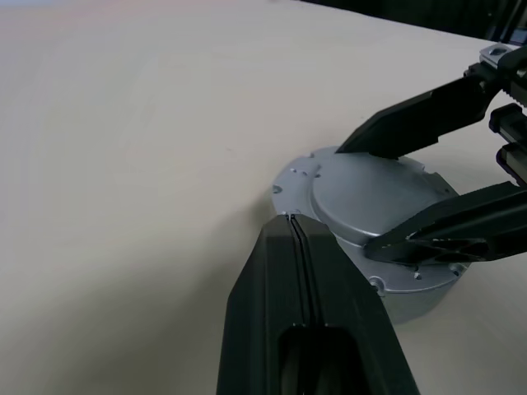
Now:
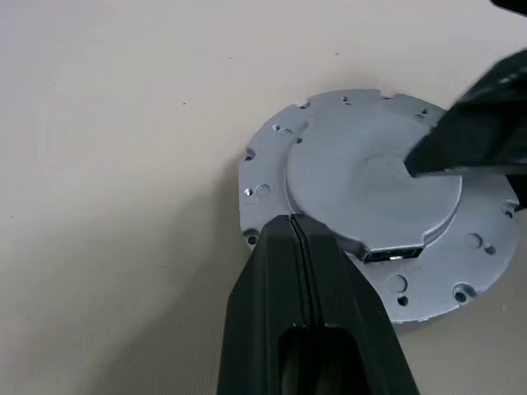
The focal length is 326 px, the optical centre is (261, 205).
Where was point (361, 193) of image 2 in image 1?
[376, 206]
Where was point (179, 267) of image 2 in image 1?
[229, 261]
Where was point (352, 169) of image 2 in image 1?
[369, 190]
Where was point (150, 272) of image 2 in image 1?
[206, 263]
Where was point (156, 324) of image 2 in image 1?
[209, 300]
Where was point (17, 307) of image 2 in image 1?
[107, 277]
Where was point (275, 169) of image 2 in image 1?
[309, 188]
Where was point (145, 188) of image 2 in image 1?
[204, 202]
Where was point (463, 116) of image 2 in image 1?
moved
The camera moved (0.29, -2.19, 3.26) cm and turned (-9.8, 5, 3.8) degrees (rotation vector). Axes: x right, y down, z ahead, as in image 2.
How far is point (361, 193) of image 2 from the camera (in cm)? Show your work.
Match in image 1: (376, 206)
Lens distortion: small
With the camera's turn undone = (376, 206) rotated by (9.8, -5, -3.8) degrees = (344, 144)
Shift in y = 144 - 193 = -49 px
Pixels from centre = 144 - 205 = -61 px
Depth = (focal length * move down - pixels from centre * move ahead) / shift = (326 * (-2.19) - (-61) * 3.26) / (-49) = (-713.94 - (-198.86)) / (-49) = -515.08 / (-49) = 10.5 cm
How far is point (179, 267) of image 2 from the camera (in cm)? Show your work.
Match in image 1: (229, 261)
Lens distortion: small
With the camera's turn undone = (229, 261) rotated by (9.8, -5, -3.8) degrees = (203, 208)
Shift in y = 208 - 267 = -59 px
Pixels from centre = 208 - 205 = 3 px
Depth = (focal length * move down - pixels from centre * move ahead) / shift = (326 * (-2.19) - 3 * 3.26) / (-59) = (-713.94 - 9.78) / (-59) = -723.72 / (-59) = 12.3 cm
